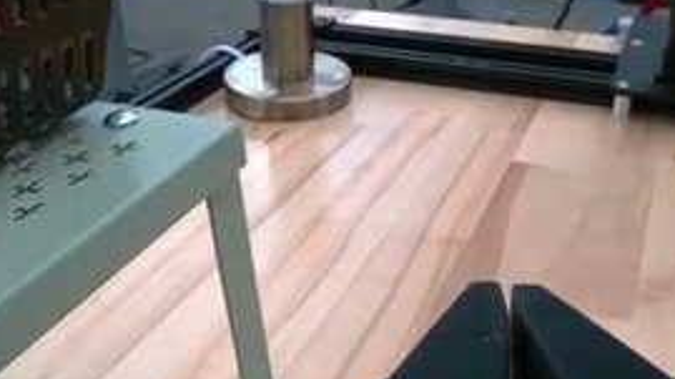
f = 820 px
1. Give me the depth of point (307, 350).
About 36.9 cm
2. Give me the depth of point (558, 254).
About 42.7 cm
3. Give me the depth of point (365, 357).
About 36.3 cm
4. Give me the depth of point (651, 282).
About 39.9 cm
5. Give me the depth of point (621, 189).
About 48.7 cm
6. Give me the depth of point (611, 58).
About 65.1 cm
